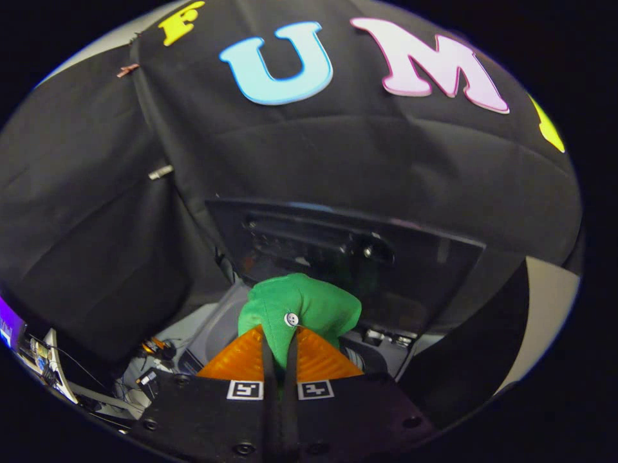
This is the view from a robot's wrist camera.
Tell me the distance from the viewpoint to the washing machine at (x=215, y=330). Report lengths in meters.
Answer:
Approx. 0.334 meters.
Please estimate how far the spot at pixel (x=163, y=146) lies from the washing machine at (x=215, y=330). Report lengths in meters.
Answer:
Approx. 0.886 meters.
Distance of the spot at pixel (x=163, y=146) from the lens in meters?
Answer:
Approx. 0.699 meters.
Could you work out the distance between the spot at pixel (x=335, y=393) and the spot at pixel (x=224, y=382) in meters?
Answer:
Approx. 0.045 meters.
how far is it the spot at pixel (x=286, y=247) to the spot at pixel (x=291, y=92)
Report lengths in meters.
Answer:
Approx. 0.476 meters.
